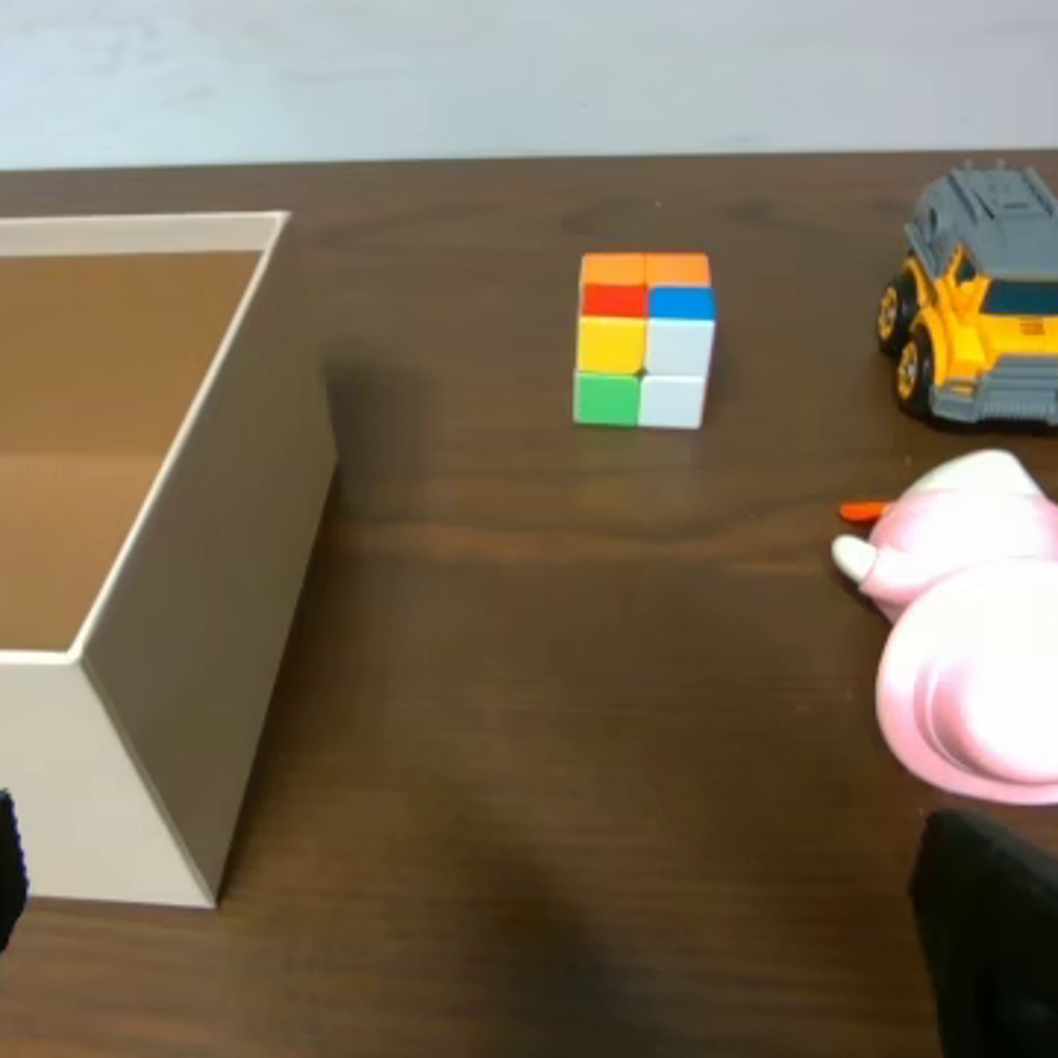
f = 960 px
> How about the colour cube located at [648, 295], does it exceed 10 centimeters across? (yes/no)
No.
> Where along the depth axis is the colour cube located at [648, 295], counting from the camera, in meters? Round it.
That's 0.35 meters.
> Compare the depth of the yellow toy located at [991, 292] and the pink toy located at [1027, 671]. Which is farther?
Probably the yellow toy.
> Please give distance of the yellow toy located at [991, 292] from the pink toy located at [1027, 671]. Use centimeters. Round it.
About 17 centimeters apart.
